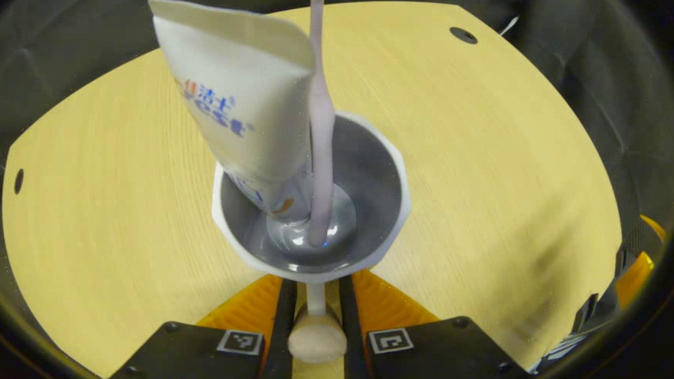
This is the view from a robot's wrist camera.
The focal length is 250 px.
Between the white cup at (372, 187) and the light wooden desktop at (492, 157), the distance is 6.8 in.
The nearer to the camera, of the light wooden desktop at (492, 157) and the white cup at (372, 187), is the white cup.
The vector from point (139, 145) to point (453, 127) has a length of 13.0 in.
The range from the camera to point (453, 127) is 8.8 in.
